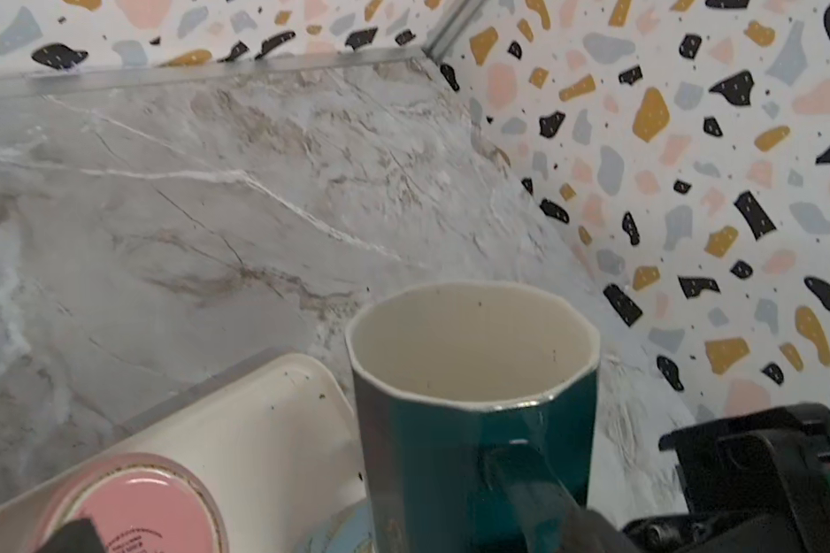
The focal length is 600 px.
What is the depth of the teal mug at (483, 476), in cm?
18.6
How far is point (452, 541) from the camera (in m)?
0.18
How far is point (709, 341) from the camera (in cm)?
76.3
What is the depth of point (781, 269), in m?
0.70
